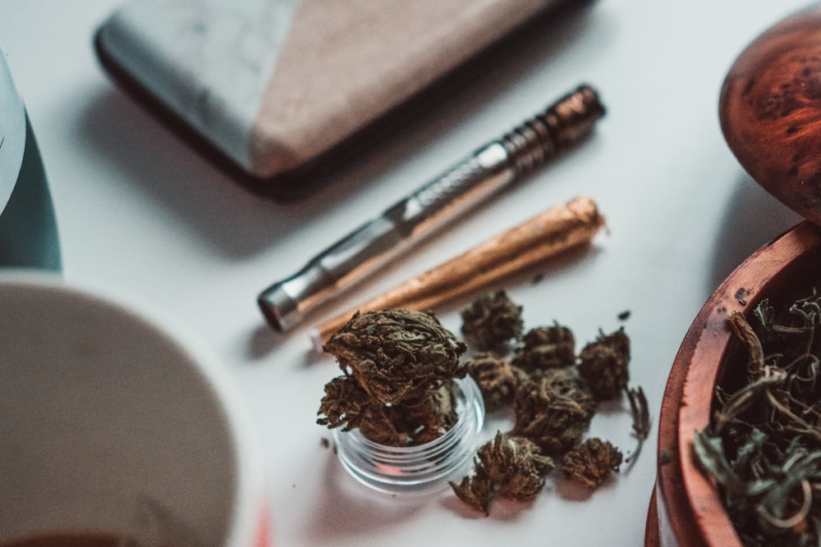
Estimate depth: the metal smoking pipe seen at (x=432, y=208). 35cm
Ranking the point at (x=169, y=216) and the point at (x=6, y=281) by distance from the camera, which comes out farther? the point at (x=169, y=216)
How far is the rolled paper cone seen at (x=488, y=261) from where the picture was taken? 34cm
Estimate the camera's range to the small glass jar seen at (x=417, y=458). 30cm
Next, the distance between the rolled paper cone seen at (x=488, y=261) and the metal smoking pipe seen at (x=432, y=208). 2cm
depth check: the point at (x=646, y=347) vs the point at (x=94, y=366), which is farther the point at (x=646, y=347)
